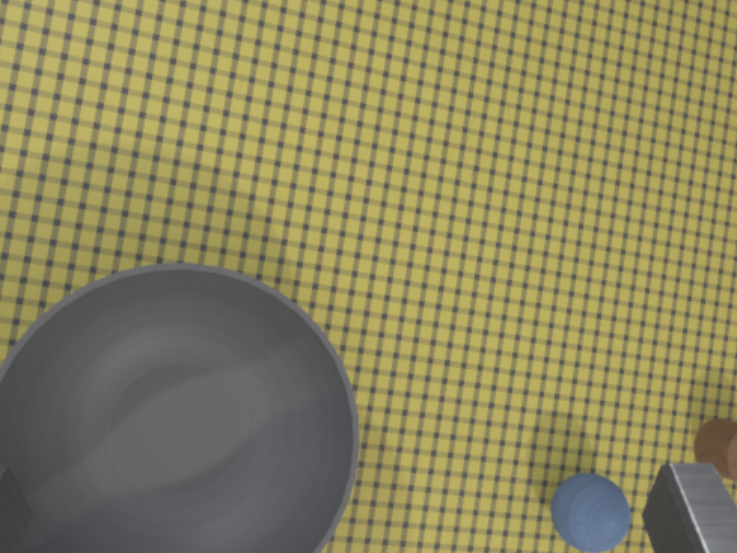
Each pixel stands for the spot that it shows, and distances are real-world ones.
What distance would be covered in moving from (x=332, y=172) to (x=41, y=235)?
0.491ft

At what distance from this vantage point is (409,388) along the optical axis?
39.7 centimetres

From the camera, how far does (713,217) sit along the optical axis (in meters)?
0.451

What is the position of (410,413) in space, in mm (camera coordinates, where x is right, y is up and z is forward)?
(23, -76, 397)

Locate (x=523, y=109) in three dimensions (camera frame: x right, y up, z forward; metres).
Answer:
(0.090, 0.097, 0.418)

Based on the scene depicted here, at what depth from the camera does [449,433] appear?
1.321 ft

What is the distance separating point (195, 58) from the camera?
37.0 cm

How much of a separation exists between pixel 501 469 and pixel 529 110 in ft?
0.683

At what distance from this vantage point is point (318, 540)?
33.2cm

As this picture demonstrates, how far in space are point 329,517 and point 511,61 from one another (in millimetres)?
271

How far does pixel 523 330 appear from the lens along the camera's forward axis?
1.364ft

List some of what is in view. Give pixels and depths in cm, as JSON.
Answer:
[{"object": "cylinder", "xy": [736, 451], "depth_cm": 41.9}, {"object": "ball", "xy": [590, 513], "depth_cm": 38.1}, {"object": "bowl", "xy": [172, 446], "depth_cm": 36.0}]

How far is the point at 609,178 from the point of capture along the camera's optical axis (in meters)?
0.432

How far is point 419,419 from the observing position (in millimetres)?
398

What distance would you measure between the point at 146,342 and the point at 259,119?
5.08 inches
